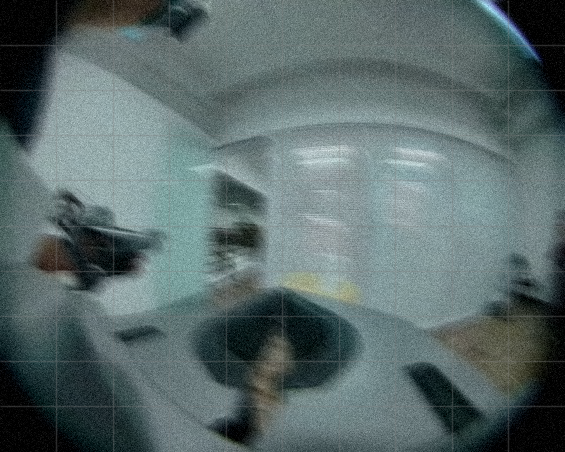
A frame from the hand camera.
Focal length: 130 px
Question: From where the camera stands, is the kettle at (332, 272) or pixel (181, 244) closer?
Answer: The kettle at (332, 272).

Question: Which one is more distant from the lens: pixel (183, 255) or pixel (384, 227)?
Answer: Pixel (183, 255).

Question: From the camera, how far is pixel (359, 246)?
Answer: 126 cm.

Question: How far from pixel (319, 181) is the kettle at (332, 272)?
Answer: 102 cm.

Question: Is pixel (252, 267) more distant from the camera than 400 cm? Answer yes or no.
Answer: No.

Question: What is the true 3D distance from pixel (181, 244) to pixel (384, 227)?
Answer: 239 cm.

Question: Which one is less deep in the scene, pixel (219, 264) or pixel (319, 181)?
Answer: Pixel (319, 181).

